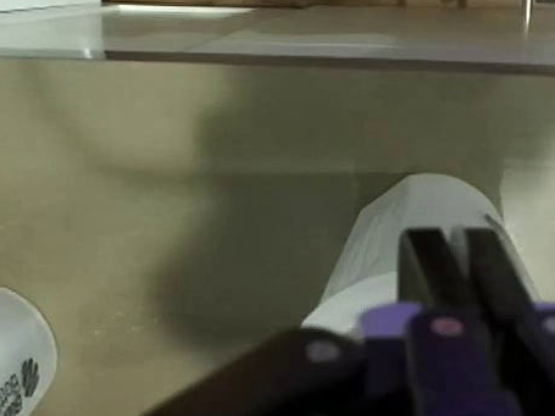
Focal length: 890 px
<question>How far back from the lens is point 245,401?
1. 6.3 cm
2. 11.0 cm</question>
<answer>2</answer>
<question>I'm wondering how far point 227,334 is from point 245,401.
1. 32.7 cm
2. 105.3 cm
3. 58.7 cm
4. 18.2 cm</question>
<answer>1</answer>
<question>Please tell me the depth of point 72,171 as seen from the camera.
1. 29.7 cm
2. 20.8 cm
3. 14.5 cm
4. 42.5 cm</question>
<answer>4</answer>
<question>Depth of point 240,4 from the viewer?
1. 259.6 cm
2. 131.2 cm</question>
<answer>2</answer>
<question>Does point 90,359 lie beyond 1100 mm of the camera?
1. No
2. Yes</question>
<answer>1</answer>
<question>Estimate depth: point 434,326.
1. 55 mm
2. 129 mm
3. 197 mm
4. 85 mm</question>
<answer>2</answer>
